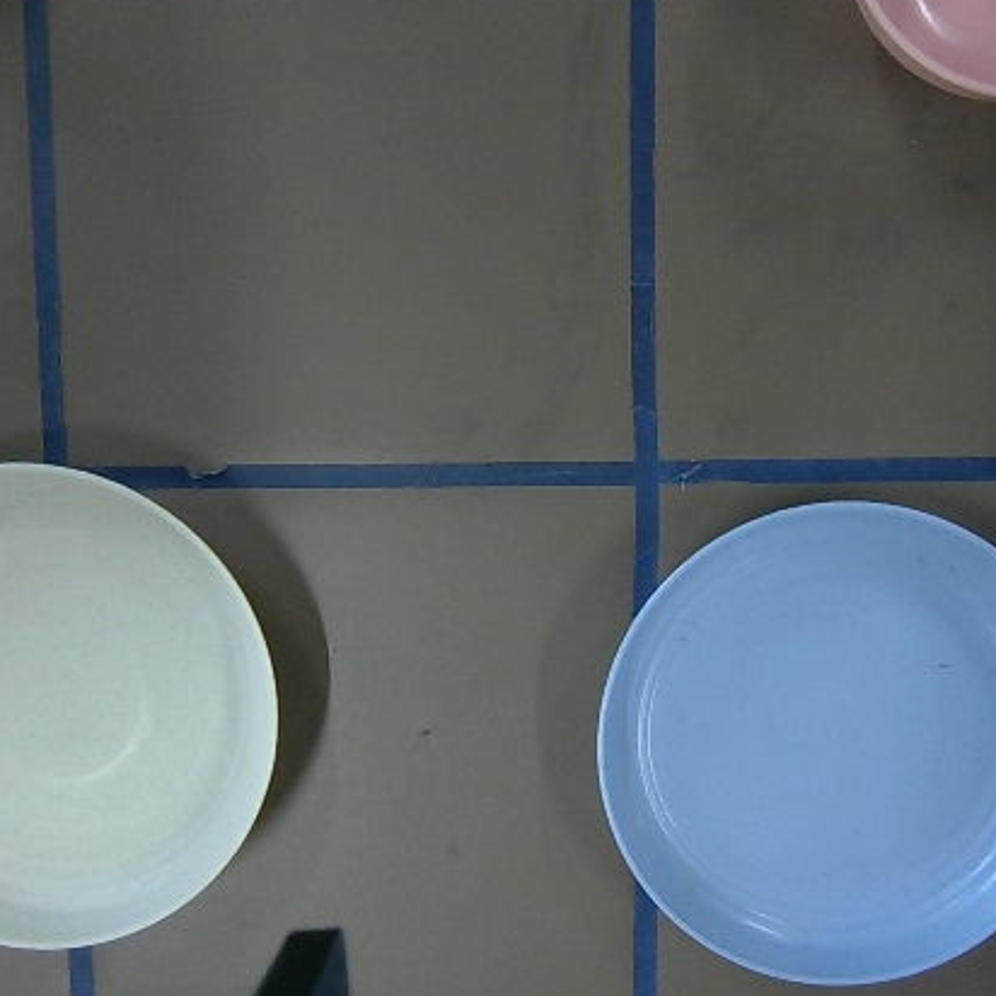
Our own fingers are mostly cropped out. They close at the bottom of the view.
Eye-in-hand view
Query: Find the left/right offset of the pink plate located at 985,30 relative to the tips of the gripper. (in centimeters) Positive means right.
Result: 13.9
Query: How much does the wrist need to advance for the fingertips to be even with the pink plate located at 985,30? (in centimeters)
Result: 31.0
